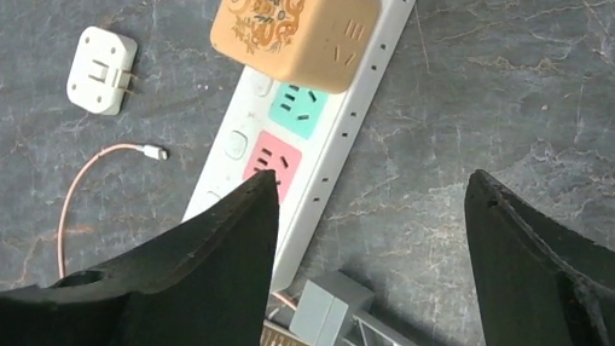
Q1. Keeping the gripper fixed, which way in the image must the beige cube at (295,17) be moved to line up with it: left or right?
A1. Right

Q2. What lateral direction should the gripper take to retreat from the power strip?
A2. Right

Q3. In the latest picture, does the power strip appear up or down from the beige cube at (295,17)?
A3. Down

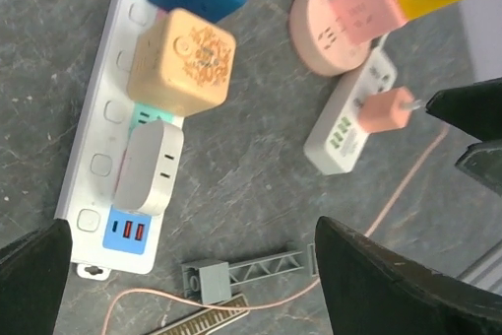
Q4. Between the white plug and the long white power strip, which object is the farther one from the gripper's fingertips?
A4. The long white power strip

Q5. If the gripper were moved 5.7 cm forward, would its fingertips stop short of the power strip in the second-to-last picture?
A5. Yes

